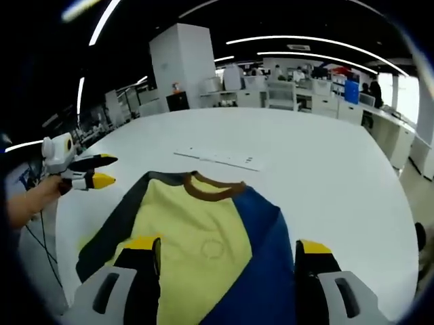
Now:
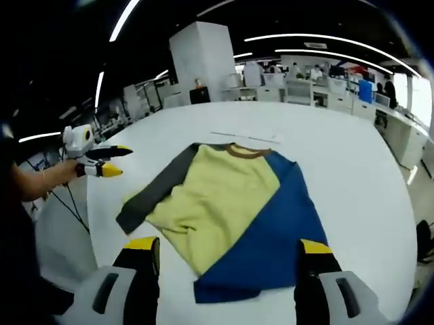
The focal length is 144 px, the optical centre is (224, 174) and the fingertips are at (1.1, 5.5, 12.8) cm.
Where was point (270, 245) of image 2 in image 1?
out of view
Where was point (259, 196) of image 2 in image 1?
[220, 272]
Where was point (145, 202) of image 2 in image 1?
[96, 255]
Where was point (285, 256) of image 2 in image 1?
out of view
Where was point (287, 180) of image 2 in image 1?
[264, 245]
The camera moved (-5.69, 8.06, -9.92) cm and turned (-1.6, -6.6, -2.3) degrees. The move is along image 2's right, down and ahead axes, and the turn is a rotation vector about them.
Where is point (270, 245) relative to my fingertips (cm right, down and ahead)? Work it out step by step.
Match in image 1: out of view, so can't triangulate
Estimated depth ≈ 17.2 cm
Right of the camera ≈ 6.3 cm
Down from the camera ≈ 9.7 cm
Offset = (right, down, depth) − fingertips = (6.3, 9.7, 17.2) − (1.1, 5.5, 12.8) = (5.2, 4.2, 4.4) cm
Would the fingertips close on that exact spot? no
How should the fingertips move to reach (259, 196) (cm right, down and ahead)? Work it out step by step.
Match in image 1: (220, 272)
Lens distortion: too large to triangulate
Estimated depth ≈ 25.6 cm
Right of the camera ≈ 6.4 cm
Down from the camera ≈ 4.0 cm
Offset = (right, down, depth) − fingertips = (6.4, 4.0, 25.6) − (1.1, 5.5, 12.8) = (5.3, -1.5, 12.8) cm
Would the fingertips close on that exact spot? no
